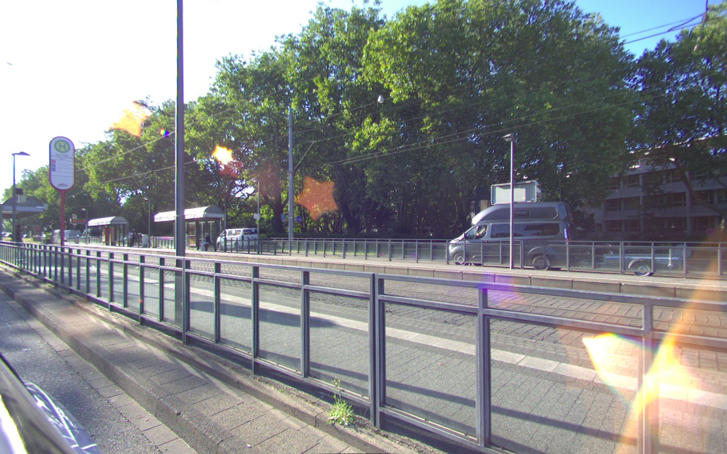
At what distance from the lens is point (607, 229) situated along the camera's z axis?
13868mm

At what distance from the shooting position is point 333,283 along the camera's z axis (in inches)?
456

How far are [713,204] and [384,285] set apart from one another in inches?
1686

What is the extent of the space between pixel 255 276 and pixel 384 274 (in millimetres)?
4694

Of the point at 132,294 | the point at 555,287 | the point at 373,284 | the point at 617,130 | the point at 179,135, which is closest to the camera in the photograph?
the point at 179,135

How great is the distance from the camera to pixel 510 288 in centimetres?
1050

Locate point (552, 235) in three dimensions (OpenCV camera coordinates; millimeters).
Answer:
(7231, 365, 14056)

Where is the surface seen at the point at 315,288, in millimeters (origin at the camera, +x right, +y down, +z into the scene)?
(-1198, 1717, 10725)

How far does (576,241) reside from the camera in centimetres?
1359

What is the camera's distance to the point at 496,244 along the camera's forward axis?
13.6 metres

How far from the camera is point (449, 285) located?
434 inches

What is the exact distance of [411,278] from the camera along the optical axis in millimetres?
12571

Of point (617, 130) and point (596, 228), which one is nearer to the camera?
point (596, 228)

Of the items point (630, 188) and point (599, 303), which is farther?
point (630, 188)

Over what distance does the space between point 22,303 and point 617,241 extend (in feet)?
49.1

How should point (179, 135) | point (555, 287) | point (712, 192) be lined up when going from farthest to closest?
point (712, 192), point (555, 287), point (179, 135)

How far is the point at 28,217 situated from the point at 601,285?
2791cm

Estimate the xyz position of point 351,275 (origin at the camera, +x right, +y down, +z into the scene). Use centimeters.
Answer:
(-24, 180, 1412)

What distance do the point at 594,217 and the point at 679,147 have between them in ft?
92.5

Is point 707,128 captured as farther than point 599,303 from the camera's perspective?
Yes

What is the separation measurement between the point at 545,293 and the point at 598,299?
1.23 m

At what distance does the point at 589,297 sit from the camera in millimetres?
8781

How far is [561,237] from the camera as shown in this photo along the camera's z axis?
13893 mm
